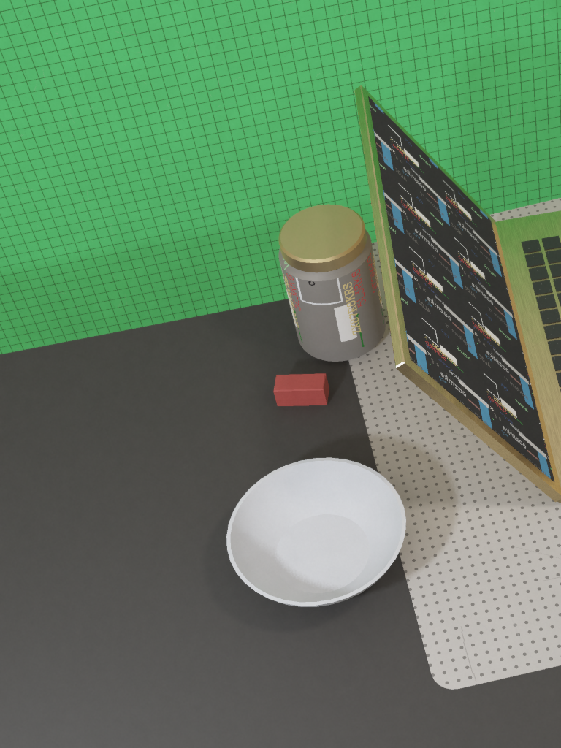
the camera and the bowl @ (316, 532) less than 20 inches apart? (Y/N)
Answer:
N.
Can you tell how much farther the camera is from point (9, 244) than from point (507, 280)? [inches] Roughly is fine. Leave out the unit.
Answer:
17
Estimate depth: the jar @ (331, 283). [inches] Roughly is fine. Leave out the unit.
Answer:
44
